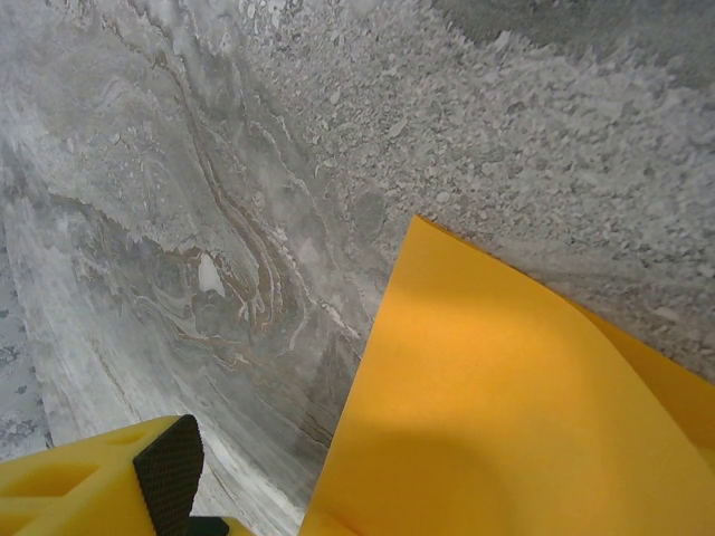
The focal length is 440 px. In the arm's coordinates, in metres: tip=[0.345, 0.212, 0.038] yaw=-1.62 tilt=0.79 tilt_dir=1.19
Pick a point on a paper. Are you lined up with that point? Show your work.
Paper: pixel (507, 408)
Spot straight below the gripper: (432, 391)
Gap right in the image ~ 0.020 m
Gap up in the image ~ 0.003 m
Image right, in the arm's axes = (cos(yaw), sin(yaw)) = (cos(-1.62), sin(-1.62)) = (-0.049, -0.999)
Image up, in the arm's axes = (-sin(yaw), cos(yaw)) = (0.999, -0.049)
Move = gap right * image right + gap up * image up = 0.020 * (-0.049, -0.999) + 0.003 * (0.999, -0.049) = (0.002, -0.020) m
New position = tip + move = (0.345, 0.212) + (0.002, -0.020) = (0.347, 0.192) m
Length of the move = sqrt(0.002**2 + (-0.020)**2) = 0.02010 m
Lined up (within 0.02 m)? 0.02010 >= 0.02, so no
